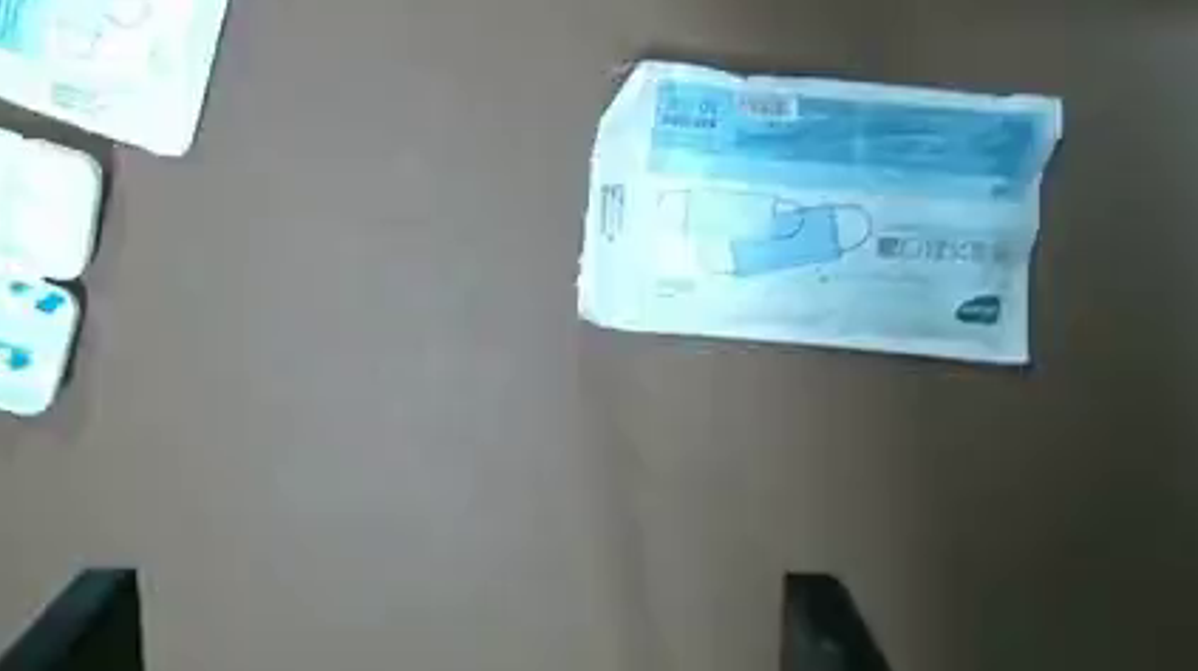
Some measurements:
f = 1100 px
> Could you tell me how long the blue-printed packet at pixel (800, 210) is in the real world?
The estimate for the length of the blue-printed packet at pixel (800, 210) is 23.9 cm.
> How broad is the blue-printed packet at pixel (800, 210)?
The breadth of the blue-printed packet at pixel (800, 210) is about 14.1 cm.
